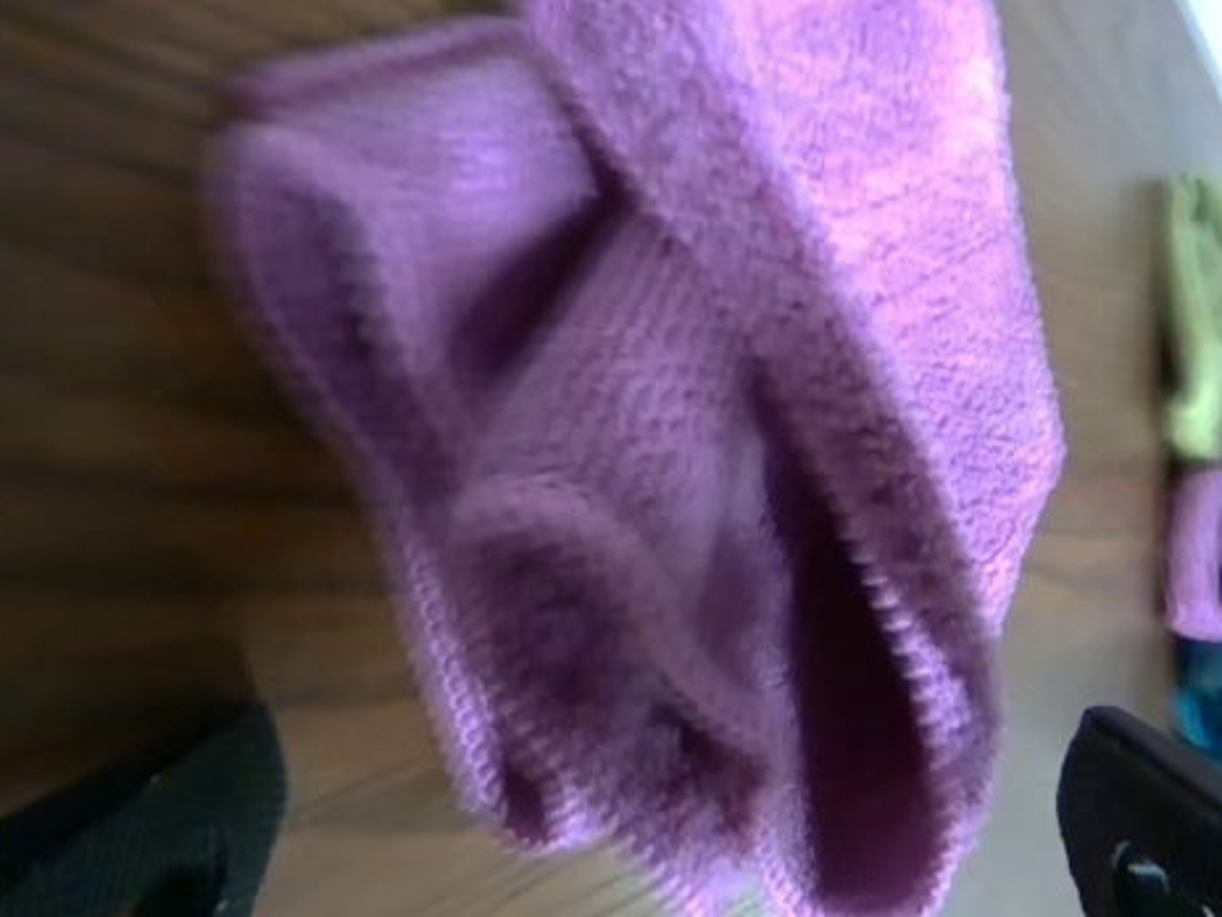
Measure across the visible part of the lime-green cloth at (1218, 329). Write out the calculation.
Physical size ≈ 15.7 cm
Endpoints: (1217, 457), (1221, 186)
Apparent size = √((1221 − 1217)² + (457 − 186)²) = 271 px
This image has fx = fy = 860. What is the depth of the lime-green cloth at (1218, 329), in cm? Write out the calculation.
Distance = focal length × physical size ÷ apparent size = 860 × 15.7 ÷ 271 = 49.8 cm
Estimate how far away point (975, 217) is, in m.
0.144
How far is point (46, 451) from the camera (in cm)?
8.4
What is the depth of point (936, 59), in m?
0.135
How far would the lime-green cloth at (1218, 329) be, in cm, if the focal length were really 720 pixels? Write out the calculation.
Distance = focal length × physical size ÷ apparent size = 720 × 15.7 ÷ 271 = 41.7 cm
